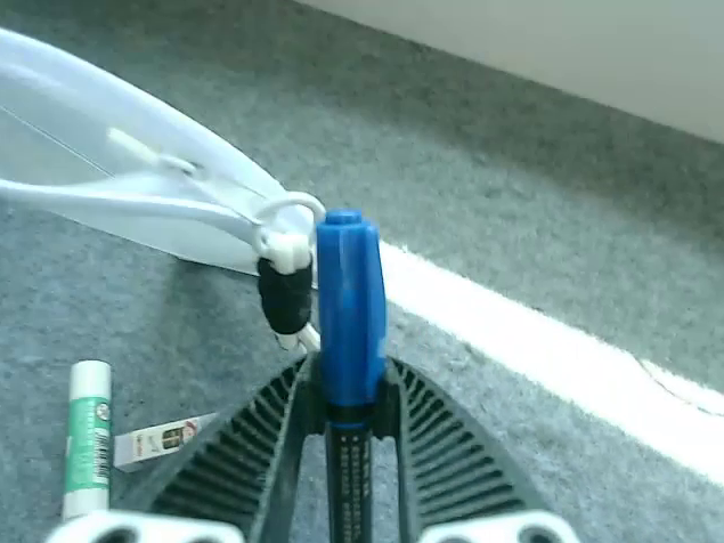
The surface at (116, 55) and the surface at (348, 475): which of them is farther from the lens?
[a] the surface at (116, 55)
[b] the surface at (348, 475)
-> a
depth from camera for the blue marker at pixel (351, 299)
[a] 113 millimeters
[b] 235 millimeters
[c] 489 millimeters
-> a
Between the surface at (247, 431) and the surface at (195, 106), which is nearer the lens?
[a] the surface at (195, 106)
[b] the surface at (247, 431)
-> b
